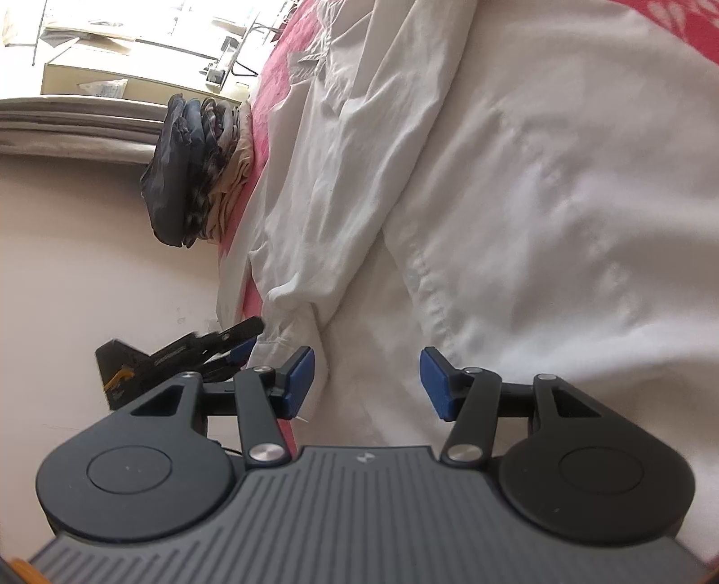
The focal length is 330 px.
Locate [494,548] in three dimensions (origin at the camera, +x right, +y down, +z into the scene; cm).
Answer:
(1.9, 3.8, 3.5)

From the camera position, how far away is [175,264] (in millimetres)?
1448

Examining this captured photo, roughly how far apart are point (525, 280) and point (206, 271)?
1650mm

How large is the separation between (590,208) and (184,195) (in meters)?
0.614

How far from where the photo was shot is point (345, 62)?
328 mm

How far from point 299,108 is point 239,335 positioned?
32.8 centimetres

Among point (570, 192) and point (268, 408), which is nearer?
point (268, 408)

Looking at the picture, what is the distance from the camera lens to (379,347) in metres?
0.248

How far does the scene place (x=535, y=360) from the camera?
147 millimetres

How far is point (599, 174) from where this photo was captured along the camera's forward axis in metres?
0.123

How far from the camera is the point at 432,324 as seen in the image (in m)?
0.207

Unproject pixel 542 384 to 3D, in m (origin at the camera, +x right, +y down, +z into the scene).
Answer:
(0.051, 0.028, 0.085)

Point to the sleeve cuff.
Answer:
(281, 332)

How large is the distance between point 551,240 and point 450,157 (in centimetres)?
9.3

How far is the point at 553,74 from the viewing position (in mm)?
136

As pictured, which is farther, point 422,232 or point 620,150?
point 422,232

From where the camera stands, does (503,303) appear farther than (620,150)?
Yes

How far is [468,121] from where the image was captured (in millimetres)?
194
